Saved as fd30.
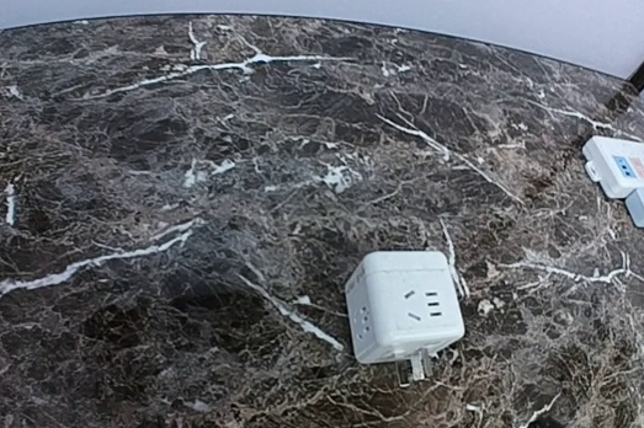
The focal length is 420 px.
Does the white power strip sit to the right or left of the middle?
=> Right.
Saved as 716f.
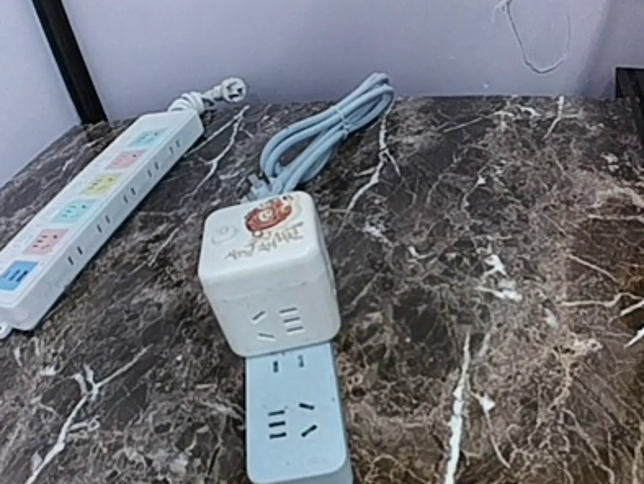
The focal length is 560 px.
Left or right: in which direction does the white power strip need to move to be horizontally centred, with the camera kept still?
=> Right.
